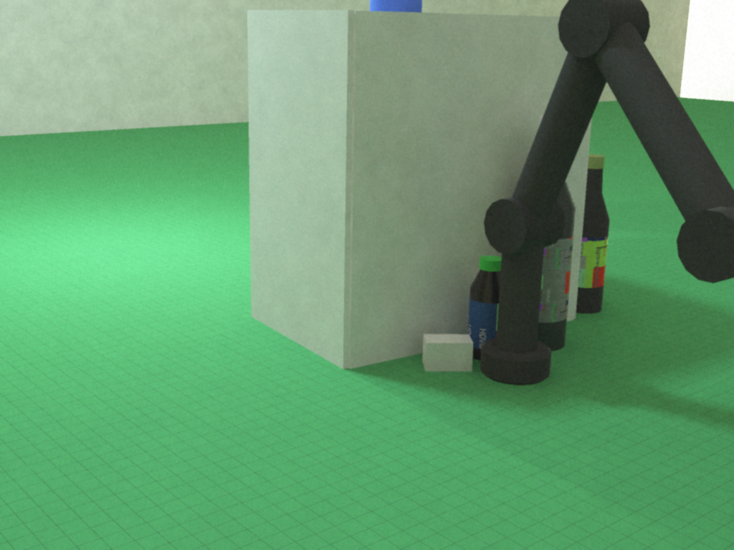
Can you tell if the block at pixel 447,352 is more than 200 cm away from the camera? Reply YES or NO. NO.
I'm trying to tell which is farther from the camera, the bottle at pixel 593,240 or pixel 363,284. The bottle at pixel 593,240 is farther.
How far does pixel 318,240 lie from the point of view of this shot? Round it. Looks like 115 cm.
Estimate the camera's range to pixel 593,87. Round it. Pixel 593,87 sits about 98 cm away.
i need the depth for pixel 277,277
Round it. It's about 125 cm away.
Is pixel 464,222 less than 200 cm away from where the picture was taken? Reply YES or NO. YES.
